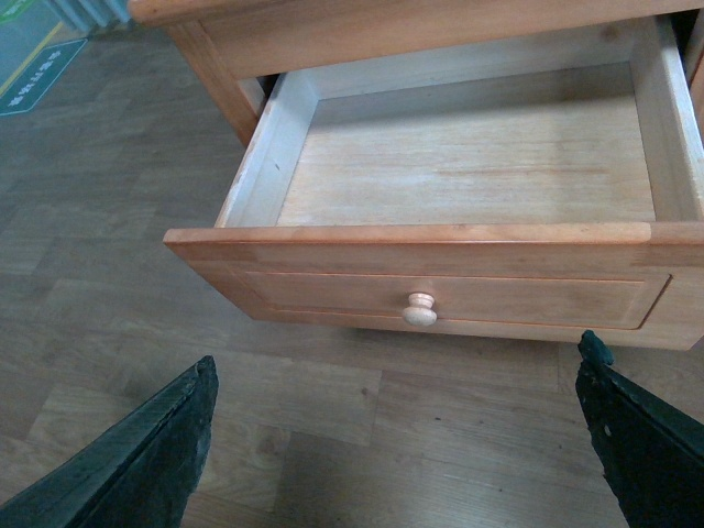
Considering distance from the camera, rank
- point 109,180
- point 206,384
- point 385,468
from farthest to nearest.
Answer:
point 109,180, point 385,468, point 206,384

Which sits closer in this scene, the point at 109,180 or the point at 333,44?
the point at 333,44

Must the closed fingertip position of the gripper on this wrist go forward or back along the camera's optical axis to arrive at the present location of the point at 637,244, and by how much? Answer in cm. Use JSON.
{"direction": "forward", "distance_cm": 12.6}

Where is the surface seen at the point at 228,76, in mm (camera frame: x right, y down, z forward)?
(-118, -184, 414)

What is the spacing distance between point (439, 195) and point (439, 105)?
0.122 metres

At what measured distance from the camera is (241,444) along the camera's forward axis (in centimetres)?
67.0

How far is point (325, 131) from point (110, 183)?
2.960ft

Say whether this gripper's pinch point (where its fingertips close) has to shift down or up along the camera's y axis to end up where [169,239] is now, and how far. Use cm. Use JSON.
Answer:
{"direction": "up", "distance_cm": 4.6}

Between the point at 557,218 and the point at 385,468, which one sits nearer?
the point at 557,218

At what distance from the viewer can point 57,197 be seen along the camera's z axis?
1202 mm

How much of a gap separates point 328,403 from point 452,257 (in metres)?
0.457

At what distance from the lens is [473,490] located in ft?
1.796

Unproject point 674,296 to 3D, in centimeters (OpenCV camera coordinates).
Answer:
(19.4, 1.6, 26.1)

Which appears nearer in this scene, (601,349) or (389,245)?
(601,349)

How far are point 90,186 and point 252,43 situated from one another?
1016 millimetres

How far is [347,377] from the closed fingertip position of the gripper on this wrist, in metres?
0.592

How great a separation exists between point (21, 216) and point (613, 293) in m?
1.441

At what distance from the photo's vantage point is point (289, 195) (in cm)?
46.7

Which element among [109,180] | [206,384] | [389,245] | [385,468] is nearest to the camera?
[206,384]

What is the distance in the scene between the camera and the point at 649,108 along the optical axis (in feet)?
1.175

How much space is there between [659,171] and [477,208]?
138 millimetres

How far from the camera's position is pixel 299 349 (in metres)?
0.725

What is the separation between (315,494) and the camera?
60.1cm

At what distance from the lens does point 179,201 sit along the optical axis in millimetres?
1027

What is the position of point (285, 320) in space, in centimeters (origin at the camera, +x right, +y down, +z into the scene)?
(-6.6, 5.1, 43.3)

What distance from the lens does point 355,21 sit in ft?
1.126

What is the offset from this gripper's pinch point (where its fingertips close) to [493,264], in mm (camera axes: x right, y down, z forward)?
(78, -25, 167)
